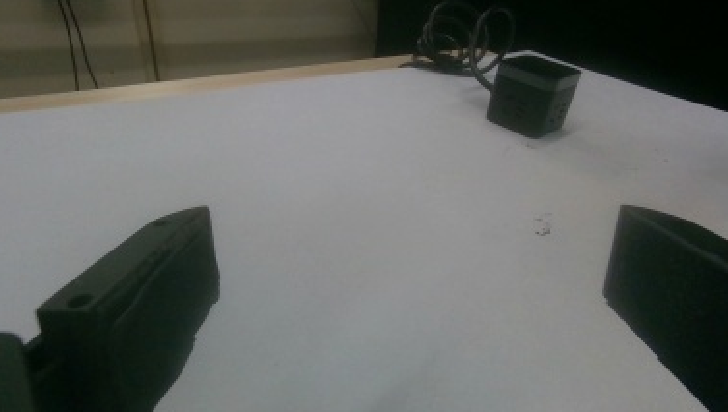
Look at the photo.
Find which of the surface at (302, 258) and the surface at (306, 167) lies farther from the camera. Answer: the surface at (306, 167)
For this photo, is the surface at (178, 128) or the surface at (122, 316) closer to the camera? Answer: the surface at (122, 316)
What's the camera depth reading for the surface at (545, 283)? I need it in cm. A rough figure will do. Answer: approximately 22 cm
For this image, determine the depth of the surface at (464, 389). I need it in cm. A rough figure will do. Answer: approximately 17 cm
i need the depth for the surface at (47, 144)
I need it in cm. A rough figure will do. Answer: approximately 29 cm
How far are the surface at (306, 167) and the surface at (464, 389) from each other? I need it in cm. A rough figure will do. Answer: approximately 18 cm
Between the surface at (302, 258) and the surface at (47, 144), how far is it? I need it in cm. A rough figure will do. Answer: approximately 21 cm
